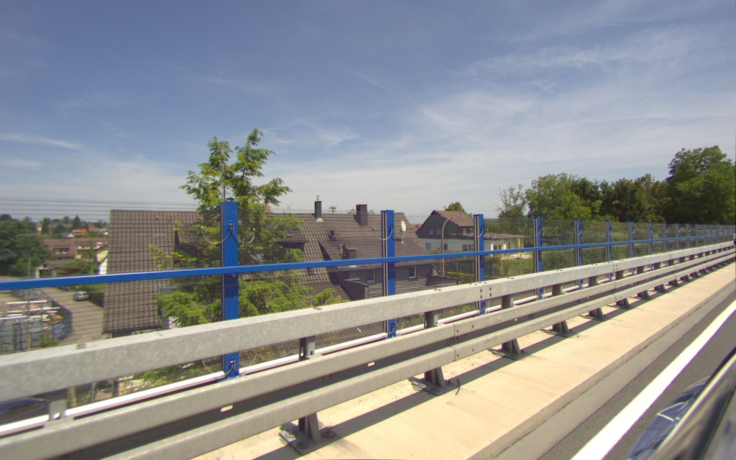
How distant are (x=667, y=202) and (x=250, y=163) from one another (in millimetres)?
63093

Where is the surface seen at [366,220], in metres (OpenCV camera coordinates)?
(0.28, -0.37, 29.35)

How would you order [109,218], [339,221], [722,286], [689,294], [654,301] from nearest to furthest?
[654,301]
[689,294]
[722,286]
[109,218]
[339,221]

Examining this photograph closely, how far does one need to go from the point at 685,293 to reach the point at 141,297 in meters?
21.0

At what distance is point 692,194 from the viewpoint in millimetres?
49617

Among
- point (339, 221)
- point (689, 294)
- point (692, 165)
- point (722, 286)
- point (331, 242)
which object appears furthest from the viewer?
point (692, 165)

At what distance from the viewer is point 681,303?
7.09m

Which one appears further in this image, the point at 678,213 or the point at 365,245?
the point at 678,213

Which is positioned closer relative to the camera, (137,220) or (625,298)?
(625,298)

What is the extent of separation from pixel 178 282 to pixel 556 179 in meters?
80.5

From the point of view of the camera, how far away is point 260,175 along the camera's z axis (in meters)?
9.12

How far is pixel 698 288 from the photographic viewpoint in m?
8.81

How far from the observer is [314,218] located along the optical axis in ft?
90.5

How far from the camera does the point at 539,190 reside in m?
78.3

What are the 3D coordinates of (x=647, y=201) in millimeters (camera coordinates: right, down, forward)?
(32197, -2625, 43105)

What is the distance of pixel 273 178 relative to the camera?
891 cm

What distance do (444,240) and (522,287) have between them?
29.0m

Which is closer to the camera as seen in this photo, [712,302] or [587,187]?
[712,302]

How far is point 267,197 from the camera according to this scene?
9158 mm

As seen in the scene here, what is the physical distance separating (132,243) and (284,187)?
15.9 meters

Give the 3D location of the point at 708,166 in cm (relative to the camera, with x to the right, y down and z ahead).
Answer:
(4665, -775, 5144)

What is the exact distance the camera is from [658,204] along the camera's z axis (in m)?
48.6

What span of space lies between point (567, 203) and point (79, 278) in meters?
41.0
